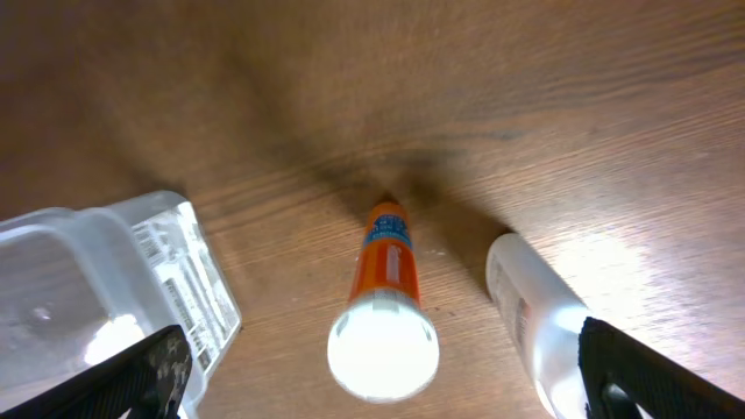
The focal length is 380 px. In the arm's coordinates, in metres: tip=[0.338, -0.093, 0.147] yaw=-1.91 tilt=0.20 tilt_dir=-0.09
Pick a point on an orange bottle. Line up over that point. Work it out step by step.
Orange bottle: pixel (384, 348)
Spot straight below the gripper: (379, 237)
Offset right in the image ≈ 0.004 m
Offset up in the image ≈ -0.021 m
Image right, in the arm's axes = (cos(yaw), sin(yaw)) = (cos(-1.91), sin(-1.91)) = (-0.333, -0.943)
Image up, in the arm's axes = (-sin(yaw), cos(yaw)) = (0.943, -0.333)
Move = offset right * image right + offset up * image up = 0.004 * (-0.333, -0.943) + (-0.021) * (0.943, -0.333) = (-0.021, 0.003) m
Goal = tip + move = (0.338, -0.093) + (-0.021, 0.003) = (0.317, -0.090) m
Distance to move = sqrt((-0.021)^2 + 0.003^2) = 0.021 m
Lined up already (within 0.02 m)? 0.021 >= 0.02, so no
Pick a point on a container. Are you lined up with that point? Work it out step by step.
Container: pixel (544, 312)
Spot straight below the gripper: (379, 237)
Offset right in the image ≈ 0.071 m
Offset up in the image ≈ -0.024 m
Image right, in the arm's axes = (cos(yaw), sin(yaw)) = (cos(-1.91), sin(-1.91)) = (-0.333, -0.943)
Image up, in the arm's axes = (-sin(yaw), cos(yaw)) = (0.943, -0.333)
Move = offset right * image right + offset up * image up = 0.071 * (-0.333, -0.943) + (-0.024) * (0.943, -0.333) = (-0.046, -0.059) m
Goal = tip + move = (0.338, -0.093) + (-0.046, -0.059) = (0.292, -0.152) m
Distance to move = sqrt((-0.046)^2 + (-0.059)^2) = 0.075 m
Lined up (within 0.02 m)? 0.075 >= 0.02, so no
